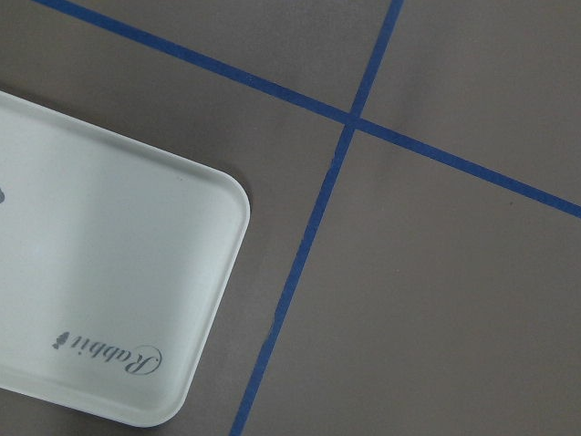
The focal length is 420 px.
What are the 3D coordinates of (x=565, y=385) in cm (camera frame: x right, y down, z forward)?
(26.5, 16.1, 40.3)

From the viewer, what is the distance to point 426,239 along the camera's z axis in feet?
1.238

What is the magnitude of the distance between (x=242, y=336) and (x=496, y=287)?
0.775ft

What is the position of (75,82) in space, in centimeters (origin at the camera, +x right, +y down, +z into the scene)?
(-17.3, -10.9, 33.8)

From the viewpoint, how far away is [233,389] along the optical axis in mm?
371

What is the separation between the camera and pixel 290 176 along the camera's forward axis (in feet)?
1.185

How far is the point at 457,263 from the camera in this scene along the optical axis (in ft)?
1.254

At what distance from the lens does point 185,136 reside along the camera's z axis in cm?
35.0

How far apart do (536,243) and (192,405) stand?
1.126 feet

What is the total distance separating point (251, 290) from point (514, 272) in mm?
243

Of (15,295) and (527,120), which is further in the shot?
(527,120)

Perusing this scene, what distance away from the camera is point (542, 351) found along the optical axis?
1.305 feet

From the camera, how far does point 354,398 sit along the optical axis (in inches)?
15.08

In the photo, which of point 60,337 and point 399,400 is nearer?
point 60,337

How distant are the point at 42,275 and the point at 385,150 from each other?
30.6 centimetres

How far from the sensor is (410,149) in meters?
0.369

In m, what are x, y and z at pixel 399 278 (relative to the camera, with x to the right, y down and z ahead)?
(0.098, 0.054, 0.378)

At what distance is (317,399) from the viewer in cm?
38.0

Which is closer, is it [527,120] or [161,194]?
[161,194]

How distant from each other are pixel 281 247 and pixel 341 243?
2.09 inches

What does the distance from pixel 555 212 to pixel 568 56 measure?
0.141 metres
